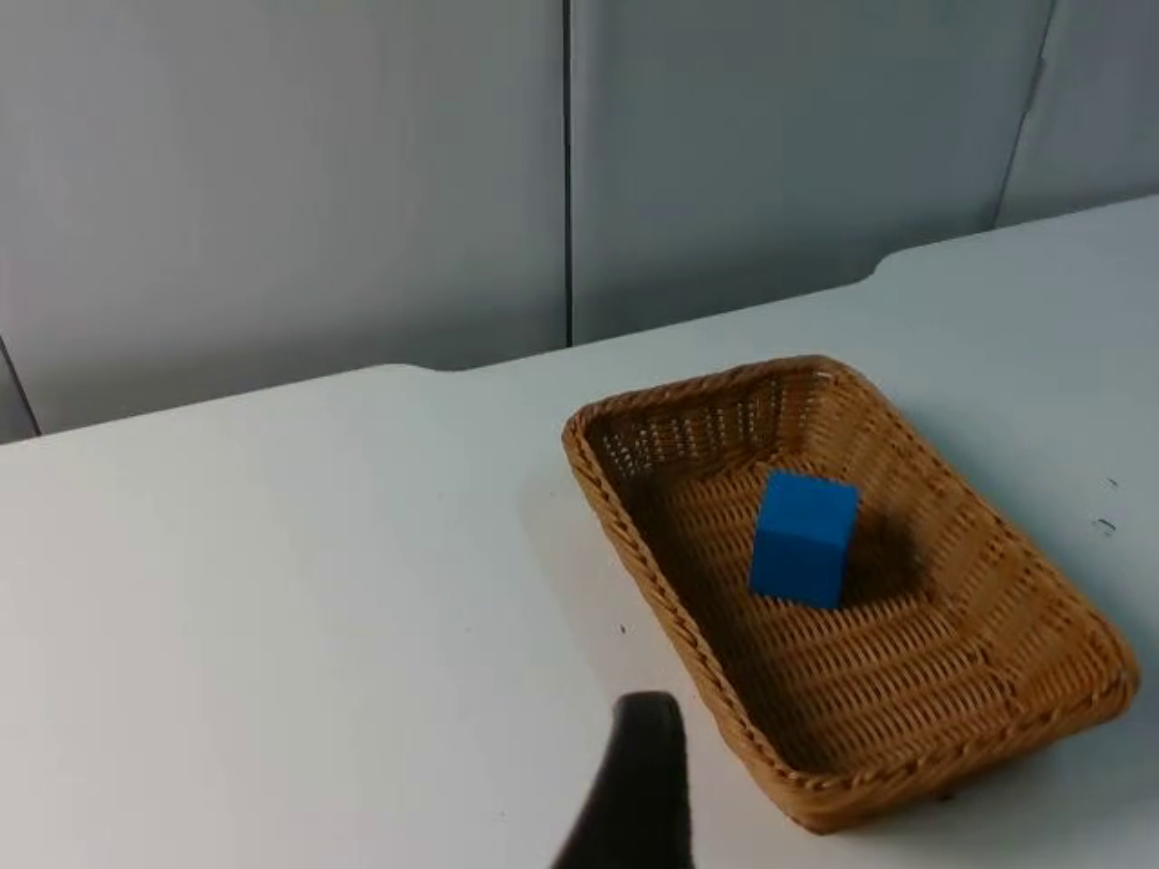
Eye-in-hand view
**Question:** How wide is the blue cube where the fingers would close on it? Tell me briefly.
**Answer:** Somewhere near 4.7 cm.

**Question:** What's the camera's distance to the basket? Tell me briefly.
**Answer:** Approximately 58.2 cm.

**Question:** From this vantage point, how far off is the blue cube? Answer in a sentence.
**Answer:** I'd say 59.1 cm.

**Question:** Between the blue cube seen at <806, 516> and the basket seen at <960, 659>, how far is it? Tell me briefly.
**Answer:** About 10.7 cm, straight-line.

**Question:** Actual length of the blue cube, please. Tell me briefly.
**Answer:** Looks like 6.8 cm.

